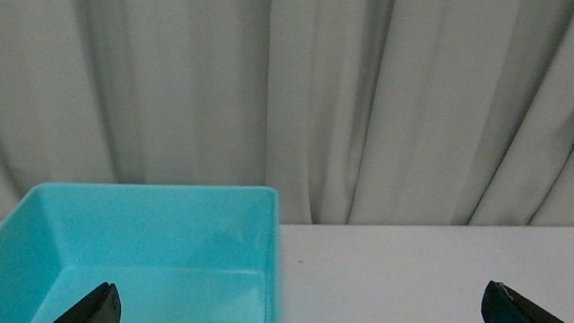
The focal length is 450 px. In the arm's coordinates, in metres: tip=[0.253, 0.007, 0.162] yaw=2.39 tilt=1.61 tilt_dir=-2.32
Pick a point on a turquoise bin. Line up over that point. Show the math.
Turquoise bin: at (273, 254)
Spot straight below the gripper: below the picture
Offset right in the picture ≈ 0.011 m
Offset up in the picture ≈ 0.230 m
Picture right, in the arm's axes = (cos(yaw), sin(yaw)) = (cos(2.39), sin(2.39)) = (-0.731, 0.683)
Picture up, in the arm's axes = (-sin(yaw), cos(yaw)) = (-0.683, -0.731)
Move = offset right · picture right + offset up · picture up = 0.011 · (-0.731, 0.683) + 0.230 · (-0.683, -0.731) = (-0.165, -0.161) m
Goal = tip + move = (0.253, 0.007) + (-0.165, -0.161) = (0.088, -0.154) m
Distance to move = √((-0.165)² + (-0.161)²) = 0.231 m
Already lined up (within 0.02 m)? 0.231 ≥ 0.02, so no
